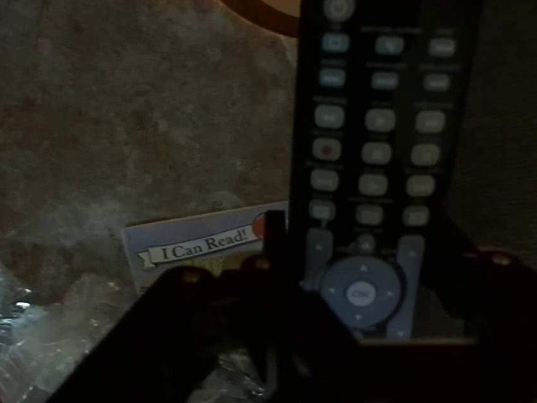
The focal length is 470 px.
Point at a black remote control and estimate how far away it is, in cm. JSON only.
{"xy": [390, 5], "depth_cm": 12.4}
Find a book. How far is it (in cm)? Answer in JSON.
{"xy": [209, 241], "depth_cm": 38.6}
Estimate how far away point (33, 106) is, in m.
0.363
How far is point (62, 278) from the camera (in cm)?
40.2
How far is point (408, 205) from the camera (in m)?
0.140
